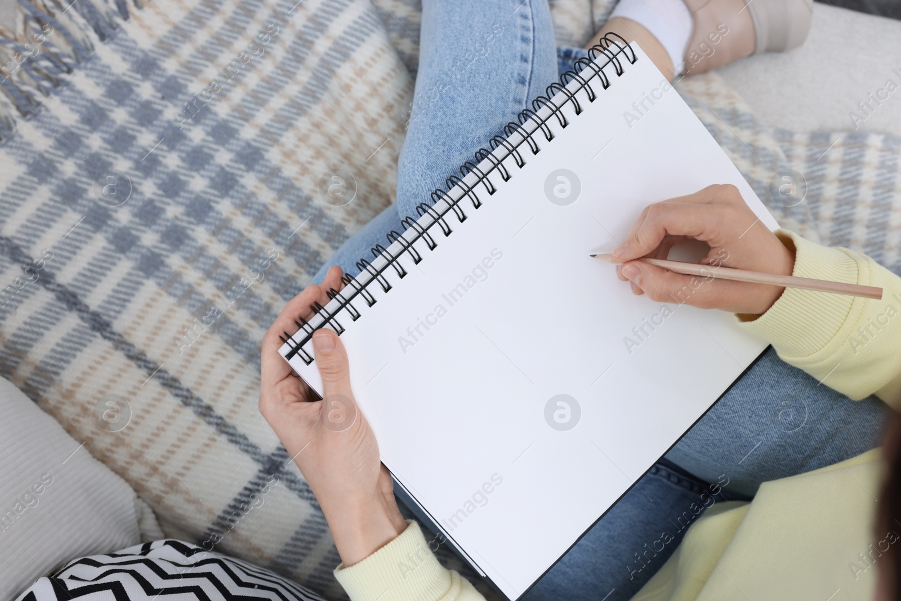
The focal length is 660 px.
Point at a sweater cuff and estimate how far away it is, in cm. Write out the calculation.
Pixel: (806, 306)
Edges: (780, 354), (833, 248)
Apparent span = √((833 - 780)² + (354 - 248)²) = 119 px
Actual span ≈ 7.8 cm
Distance from the camera = focal length × actual span / apparent span = 660 × 7.8 / 119 = 43.3 cm
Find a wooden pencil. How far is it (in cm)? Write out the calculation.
Pixel: (756, 277)
Edges: (594, 256), (881, 294)
Apparent span = √((881 - 594)² + (294 - 256)²) = 290 px
Actual span ≈ 15.8 cm
Distance from the camera = focal length × actual span / apparent span = 660 × 15.8 / 290 = 36.0 cm
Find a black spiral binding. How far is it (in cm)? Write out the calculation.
Pixel: (468, 192)
Edges: (285, 357), (623, 40)
Apparent span = √((623 - 285)² + (357 - 40)²) = 463 px
Actual span ≈ 29.6 cm
Distance from the camera = focal length × actual span / apparent span = 660 × 29.6 / 463 = 42.2 cm
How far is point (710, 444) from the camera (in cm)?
48.2
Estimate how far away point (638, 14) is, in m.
0.583
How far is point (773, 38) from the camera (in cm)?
63.6
